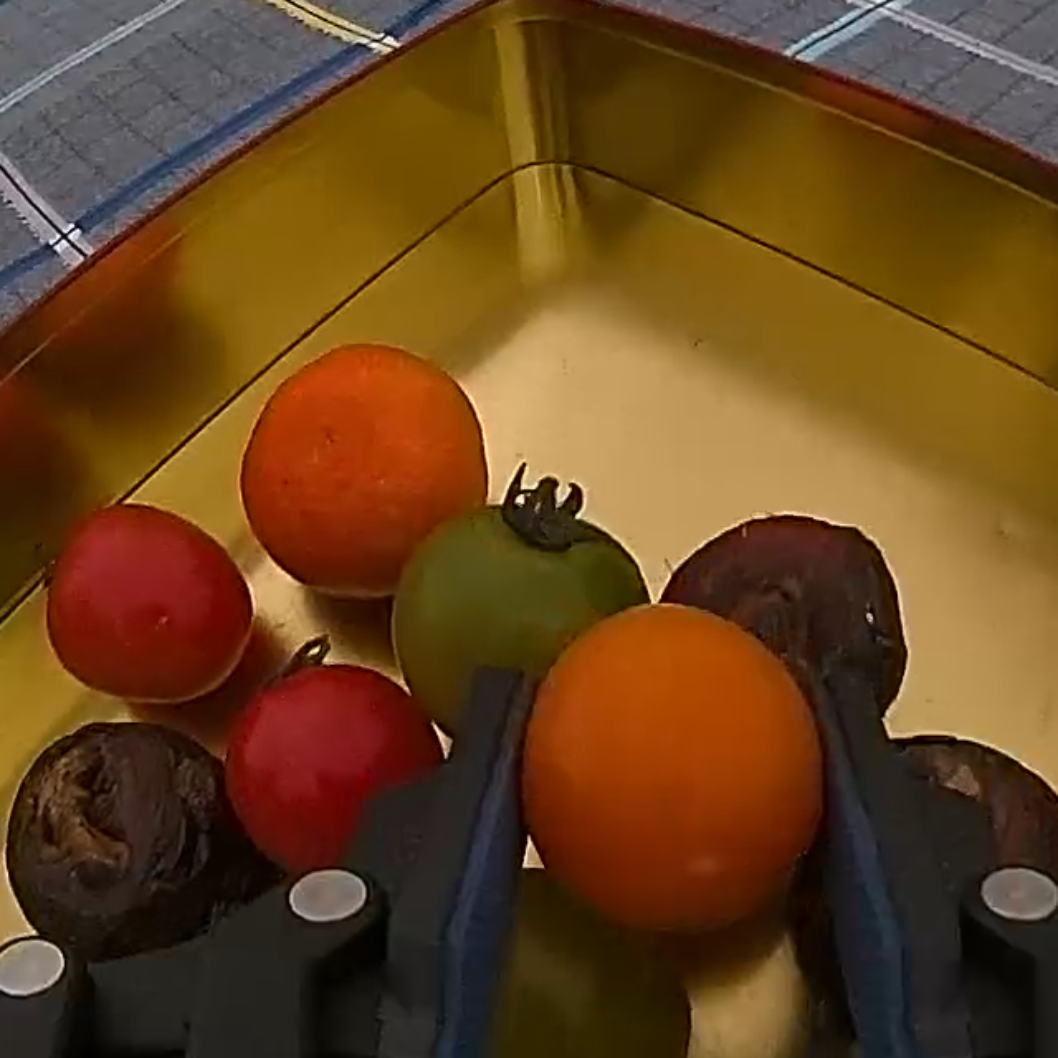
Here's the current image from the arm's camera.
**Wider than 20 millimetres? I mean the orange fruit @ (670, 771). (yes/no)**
yes

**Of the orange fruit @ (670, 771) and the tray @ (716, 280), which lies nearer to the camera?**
orange fruit

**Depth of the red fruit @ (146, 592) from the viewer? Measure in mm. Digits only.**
138

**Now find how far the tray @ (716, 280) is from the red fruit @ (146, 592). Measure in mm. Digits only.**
128

